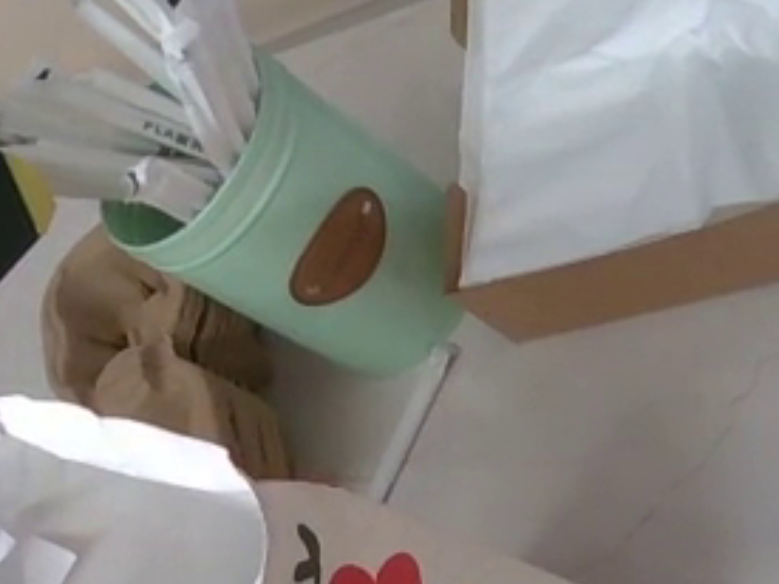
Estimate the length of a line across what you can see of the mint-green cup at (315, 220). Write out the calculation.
Actual size ~ 9.7 cm
Endpoints: (246, 313), (375, 141)
Size in pixels = sqrt((375 - 246)**2 + (313 - 141)**2) = 215 px
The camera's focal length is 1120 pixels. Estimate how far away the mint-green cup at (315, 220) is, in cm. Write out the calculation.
Distance from the camera = focal length * actual size / size in pixels = 1120 * 9.7 / 215 = 50.5 cm
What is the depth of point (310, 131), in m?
0.466
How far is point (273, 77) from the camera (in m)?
0.457
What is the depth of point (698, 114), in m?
0.435
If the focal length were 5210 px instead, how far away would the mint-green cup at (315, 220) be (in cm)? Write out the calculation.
Distance from the camera = focal length * actual size / size in pixels = 5210 * 9.7 / 215 = 235.1 cm
